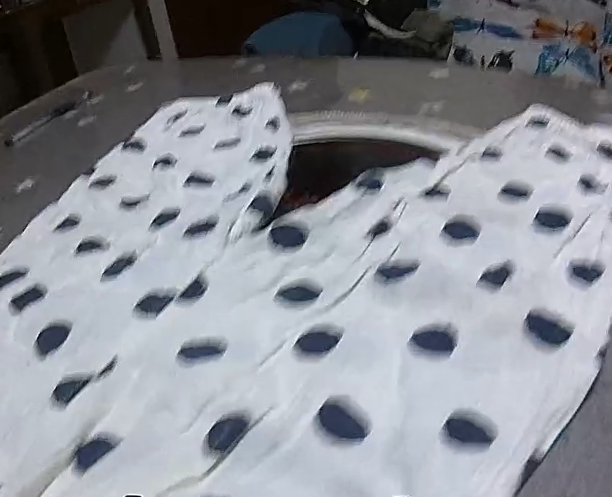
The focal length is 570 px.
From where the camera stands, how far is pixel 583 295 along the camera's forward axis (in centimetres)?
24.3

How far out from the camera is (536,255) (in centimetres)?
27.9

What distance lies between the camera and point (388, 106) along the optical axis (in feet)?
1.642

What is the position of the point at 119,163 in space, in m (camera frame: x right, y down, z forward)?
(-0.150, -0.073, 0.452)

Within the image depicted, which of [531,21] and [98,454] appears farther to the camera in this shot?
[531,21]

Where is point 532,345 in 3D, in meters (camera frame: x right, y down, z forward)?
(0.093, 0.036, 0.221)

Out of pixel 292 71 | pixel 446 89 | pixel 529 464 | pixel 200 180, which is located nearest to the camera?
pixel 529 464

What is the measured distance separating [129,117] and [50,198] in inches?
7.10

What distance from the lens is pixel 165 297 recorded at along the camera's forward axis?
0.915ft

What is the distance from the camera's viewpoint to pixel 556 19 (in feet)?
5.329

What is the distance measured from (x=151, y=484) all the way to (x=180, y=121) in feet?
1.296

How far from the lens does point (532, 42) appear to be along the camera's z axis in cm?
162.9

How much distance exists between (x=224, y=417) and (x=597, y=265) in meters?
0.194

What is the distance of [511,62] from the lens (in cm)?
162.3

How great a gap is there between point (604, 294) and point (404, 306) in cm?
9.7

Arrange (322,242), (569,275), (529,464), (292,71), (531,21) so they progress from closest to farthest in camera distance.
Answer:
(529,464)
(569,275)
(322,242)
(292,71)
(531,21)

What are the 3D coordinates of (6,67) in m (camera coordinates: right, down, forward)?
(-2.315, -1.565, 4.019)

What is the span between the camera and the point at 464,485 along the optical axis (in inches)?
6.68

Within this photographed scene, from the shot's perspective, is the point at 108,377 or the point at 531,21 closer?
the point at 108,377

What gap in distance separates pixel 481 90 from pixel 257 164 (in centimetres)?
24.6

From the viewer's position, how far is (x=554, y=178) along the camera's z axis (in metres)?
0.348

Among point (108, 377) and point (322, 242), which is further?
point (322, 242)

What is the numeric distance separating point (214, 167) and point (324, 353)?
23.0cm
